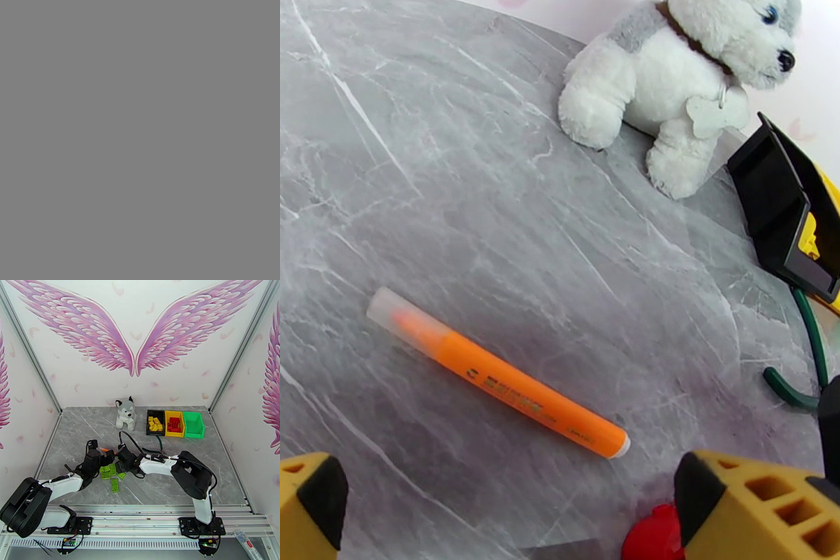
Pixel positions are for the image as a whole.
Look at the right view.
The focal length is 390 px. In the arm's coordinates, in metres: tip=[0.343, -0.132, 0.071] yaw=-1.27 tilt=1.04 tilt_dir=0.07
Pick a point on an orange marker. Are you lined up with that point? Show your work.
Orange marker: pixel (496, 373)
Spot straight below the gripper: (459, 480)
Gap right in the picture: about 0.011 m
Gap up in the picture: about 0.046 m
Picture right, in the arm's axes = (cos(yaw), sin(yaw)) = (cos(-1.27), sin(-1.27)) = (0.296, -0.955)
Picture up, in the arm's axes = (-sin(yaw), cos(yaw)) = (0.955, 0.296)
Move = gap right * picture right + gap up * picture up = 0.011 * (0.296, -0.955) + 0.046 * (0.955, 0.296) = (0.047, 0.003) m
New position = tip + move = (0.343, -0.132) + (0.047, 0.003) = (0.390, -0.129) m
Length of the move = sqrt(0.047^2 + 0.003^2) = 0.047 m
Lined up (within 0.02 m)? 0.047 >= 0.02, so no
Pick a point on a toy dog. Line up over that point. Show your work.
Toy dog: pixel (672, 79)
Spot straight below the gripper: (459, 480)
Gap right in the picture: about 0.109 m
Gap up in the picture: about 0.234 m
Picture right, in the arm's axes = (cos(yaw), sin(yaw)) = (cos(-1.27), sin(-1.27)) = (0.296, -0.955)
Picture up, in the arm's axes = (-sin(yaw), cos(yaw)) = (0.955, 0.296)
Move = gap right * picture right + gap up * picture up = 0.109 * (0.296, -0.955) + 0.234 * (0.955, 0.296) = (0.256, -0.035) m
New position = tip + move = (0.343, -0.132) + (0.256, -0.035) = (0.599, -0.167) m
Length of the move = sqrt(0.256^2 + (-0.035)^2) = 0.258 m
Lined up before the move (within 0.02 m)? 0.258 >= 0.02, so no
